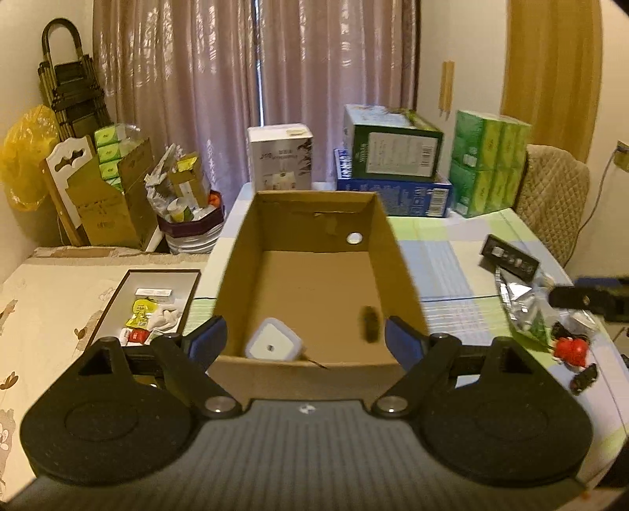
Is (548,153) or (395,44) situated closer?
(548,153)

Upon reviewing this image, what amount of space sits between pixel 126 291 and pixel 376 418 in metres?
0.881

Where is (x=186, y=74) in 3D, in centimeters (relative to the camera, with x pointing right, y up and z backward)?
(-67.4, 97.3, -132.7)

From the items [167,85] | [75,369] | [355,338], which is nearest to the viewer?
[75,369]

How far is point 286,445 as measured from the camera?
4.7 cm

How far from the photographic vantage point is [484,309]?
437mm

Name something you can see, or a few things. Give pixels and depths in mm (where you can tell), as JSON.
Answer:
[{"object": "black flat packet", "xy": [509, 258], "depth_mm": 467}, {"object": "checked tablecloth", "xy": [444, 267], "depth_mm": 530}, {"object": "small red toy", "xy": [570, 348]}, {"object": "open corrugated cardboard box", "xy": [315, 232], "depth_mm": 536}, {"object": "crinkled silver foil pouch", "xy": [519, 303], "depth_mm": 401}, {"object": "shallow dark-framed tray", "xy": [118, 299], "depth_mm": 695}]

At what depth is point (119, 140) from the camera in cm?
109.5

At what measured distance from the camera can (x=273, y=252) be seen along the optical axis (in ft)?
1.844

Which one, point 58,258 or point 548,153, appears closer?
point 548,153

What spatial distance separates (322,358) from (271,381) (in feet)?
0.495

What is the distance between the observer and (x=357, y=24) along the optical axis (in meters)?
1.174

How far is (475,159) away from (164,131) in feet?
5.337

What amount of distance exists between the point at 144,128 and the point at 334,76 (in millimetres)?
1156

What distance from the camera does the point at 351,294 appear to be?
0.475m

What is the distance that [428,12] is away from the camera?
3.227 ft

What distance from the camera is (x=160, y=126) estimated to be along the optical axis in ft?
4.866

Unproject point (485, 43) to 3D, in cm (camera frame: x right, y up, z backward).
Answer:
(58.1, 67.1, -64.6)
